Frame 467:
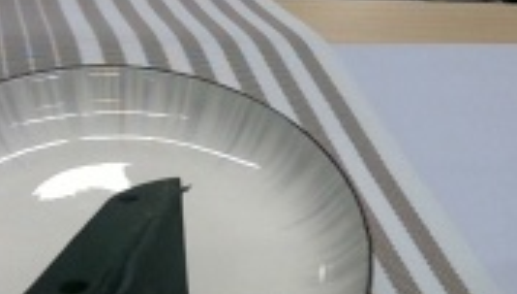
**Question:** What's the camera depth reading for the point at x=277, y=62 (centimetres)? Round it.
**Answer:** Roughly 38 cm

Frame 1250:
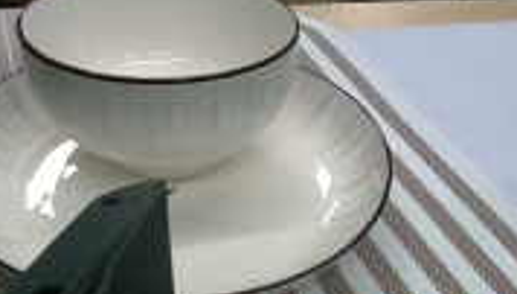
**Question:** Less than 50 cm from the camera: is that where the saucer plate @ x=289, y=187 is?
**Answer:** Yes

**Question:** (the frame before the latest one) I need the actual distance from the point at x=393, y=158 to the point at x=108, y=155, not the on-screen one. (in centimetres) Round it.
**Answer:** Roughly 14 cm

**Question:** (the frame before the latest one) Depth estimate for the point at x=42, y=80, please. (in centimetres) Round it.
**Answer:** Roughly 29 cm

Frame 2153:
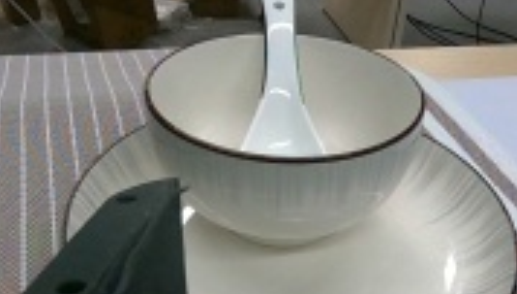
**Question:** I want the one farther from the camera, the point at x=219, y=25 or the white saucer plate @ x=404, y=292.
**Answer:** The point at x=219, y=25

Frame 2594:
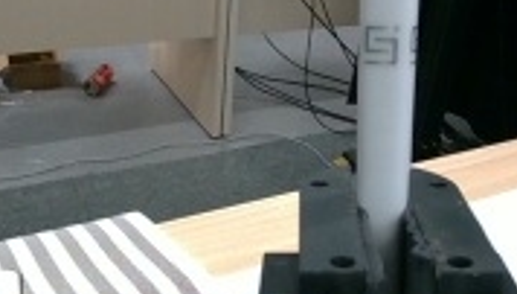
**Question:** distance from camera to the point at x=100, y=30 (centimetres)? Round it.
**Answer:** Roughly 166 cm

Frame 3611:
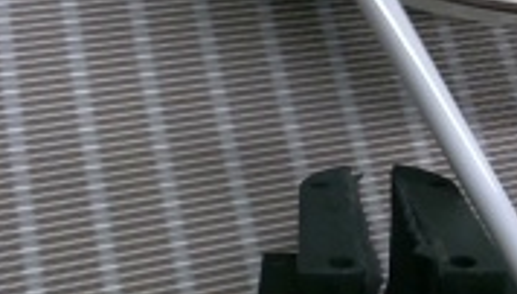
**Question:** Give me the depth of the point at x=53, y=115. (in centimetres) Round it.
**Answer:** Roughly 12 cm

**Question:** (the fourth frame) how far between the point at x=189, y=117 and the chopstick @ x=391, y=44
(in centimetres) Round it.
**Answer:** Roughly 201 cm

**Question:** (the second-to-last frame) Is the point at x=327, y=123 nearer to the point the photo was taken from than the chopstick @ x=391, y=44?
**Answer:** No

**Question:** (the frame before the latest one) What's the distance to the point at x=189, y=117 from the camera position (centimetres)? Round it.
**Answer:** Roughly 209 cm

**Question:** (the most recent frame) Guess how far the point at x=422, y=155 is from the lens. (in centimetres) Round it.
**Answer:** Roughly 13 cm

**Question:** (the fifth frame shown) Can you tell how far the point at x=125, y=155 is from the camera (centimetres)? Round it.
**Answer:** Roughly 12 cm

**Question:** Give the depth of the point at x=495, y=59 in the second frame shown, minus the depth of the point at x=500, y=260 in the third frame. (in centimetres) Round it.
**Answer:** 20 cm

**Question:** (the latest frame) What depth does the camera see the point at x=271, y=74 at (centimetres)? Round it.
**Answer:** Roughly 13 cm

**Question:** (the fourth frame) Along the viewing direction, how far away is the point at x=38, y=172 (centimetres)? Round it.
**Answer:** Roughly 174 cm

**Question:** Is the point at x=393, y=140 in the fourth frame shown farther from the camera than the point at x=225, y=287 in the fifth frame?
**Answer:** No

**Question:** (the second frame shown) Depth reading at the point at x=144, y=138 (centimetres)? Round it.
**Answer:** Roughly 24 cm

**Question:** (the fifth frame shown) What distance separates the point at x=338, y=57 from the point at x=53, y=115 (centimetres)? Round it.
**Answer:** Roughly 6 cm

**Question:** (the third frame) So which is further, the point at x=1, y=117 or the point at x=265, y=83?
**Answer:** The point at x=1, y=117

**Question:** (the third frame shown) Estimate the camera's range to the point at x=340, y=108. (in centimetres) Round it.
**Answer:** Roughly 30 cm

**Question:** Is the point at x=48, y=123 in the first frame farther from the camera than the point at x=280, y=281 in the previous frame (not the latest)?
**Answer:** Yes

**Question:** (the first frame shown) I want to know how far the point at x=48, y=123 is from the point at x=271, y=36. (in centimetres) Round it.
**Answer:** Roughly 17 cm

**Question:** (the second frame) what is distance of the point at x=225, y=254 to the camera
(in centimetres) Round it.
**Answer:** Roughly 25 cm

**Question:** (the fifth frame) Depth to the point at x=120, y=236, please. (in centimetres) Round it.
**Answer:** Roughly 12 cm

